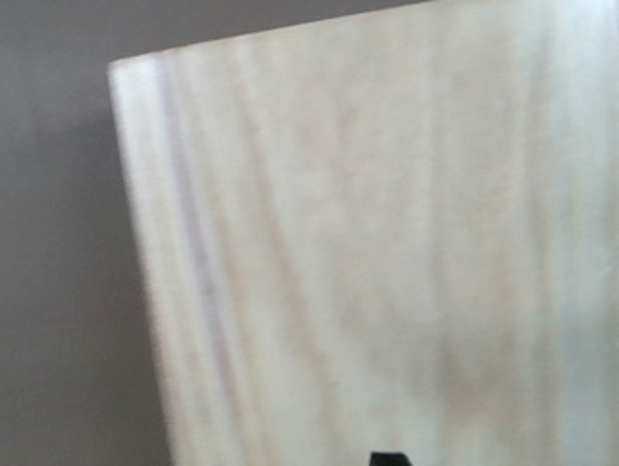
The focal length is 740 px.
farthest of the spot at pixel (190,317) and the spot at pixel (36,110) ... the spot at pixel (36,110)
nearer of the spot at pixel (169,40) and the spot at pixel (481,133) ... the spot at pixel (481,133)
the spot at pixel (398,438) or the spot at pixel (292,12) nearer camera ... the spot at pixel (398,438)
depth reading for the spot at pixel (389,389) ... 40cm
